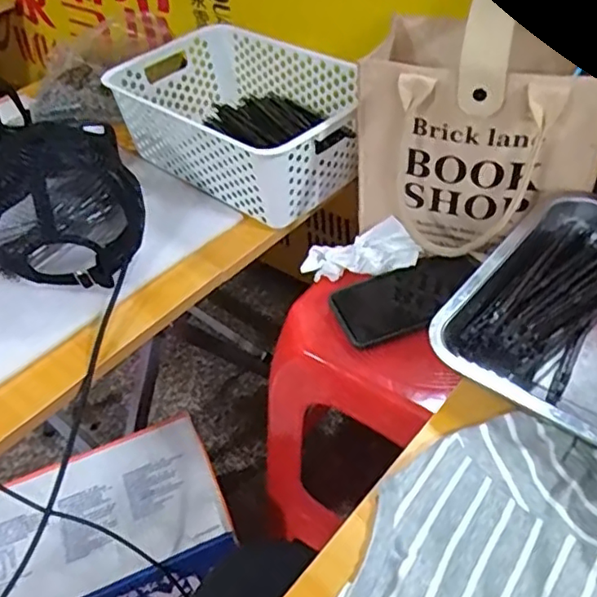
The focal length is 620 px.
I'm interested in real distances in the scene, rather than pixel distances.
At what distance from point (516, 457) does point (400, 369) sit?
195mm

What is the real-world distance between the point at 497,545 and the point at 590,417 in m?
0.126

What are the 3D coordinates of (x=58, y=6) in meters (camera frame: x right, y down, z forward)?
(-0.438, -0.533, 1.124)

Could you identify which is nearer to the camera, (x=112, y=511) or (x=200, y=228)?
(x=200, y=228)

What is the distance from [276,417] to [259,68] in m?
0.469

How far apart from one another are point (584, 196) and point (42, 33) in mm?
1121

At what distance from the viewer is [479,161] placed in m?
0.587

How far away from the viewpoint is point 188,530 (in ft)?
2.538

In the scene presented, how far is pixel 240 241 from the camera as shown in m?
0.682

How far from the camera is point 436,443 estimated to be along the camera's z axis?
0.432 meters

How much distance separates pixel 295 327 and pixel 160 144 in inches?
11.44

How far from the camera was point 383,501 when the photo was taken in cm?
40.8

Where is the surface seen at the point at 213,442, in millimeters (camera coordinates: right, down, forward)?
(-150, 253, 1084)

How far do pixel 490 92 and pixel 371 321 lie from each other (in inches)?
13.91

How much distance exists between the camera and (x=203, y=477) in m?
0.824

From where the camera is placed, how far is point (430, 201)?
643 mm

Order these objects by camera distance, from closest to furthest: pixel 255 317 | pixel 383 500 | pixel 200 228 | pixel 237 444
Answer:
pixel 383 500 < pixel 200 228 < pixel 237 444 < pixel 255 317

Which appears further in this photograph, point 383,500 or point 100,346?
point 100,346

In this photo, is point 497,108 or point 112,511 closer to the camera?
point 497,108

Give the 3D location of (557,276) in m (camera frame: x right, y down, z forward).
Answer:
(0.218, -0.018, 0.518)

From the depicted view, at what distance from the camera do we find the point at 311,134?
0.627 m

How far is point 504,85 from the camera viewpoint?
0.529 metres

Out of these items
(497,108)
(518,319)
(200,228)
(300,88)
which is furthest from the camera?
(300,88)
